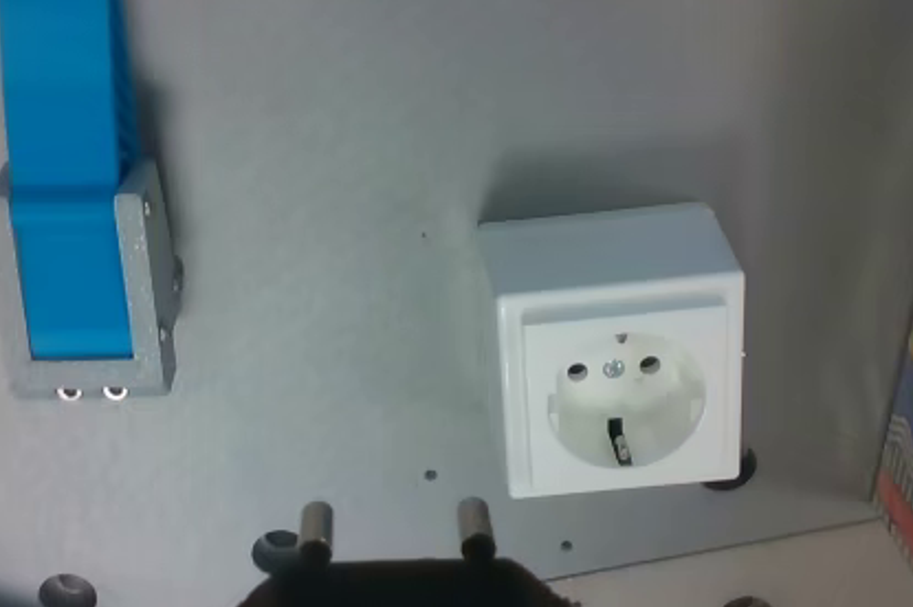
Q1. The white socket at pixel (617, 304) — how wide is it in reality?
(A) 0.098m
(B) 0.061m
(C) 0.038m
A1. (B)

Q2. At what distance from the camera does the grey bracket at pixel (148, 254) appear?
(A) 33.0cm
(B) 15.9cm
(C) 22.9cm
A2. (A)

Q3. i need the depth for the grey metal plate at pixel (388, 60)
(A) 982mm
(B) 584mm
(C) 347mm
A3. (C)

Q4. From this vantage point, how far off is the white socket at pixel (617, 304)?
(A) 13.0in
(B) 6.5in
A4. (A)

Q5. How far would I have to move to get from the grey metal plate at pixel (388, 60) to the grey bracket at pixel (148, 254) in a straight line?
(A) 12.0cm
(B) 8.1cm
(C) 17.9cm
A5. (B)

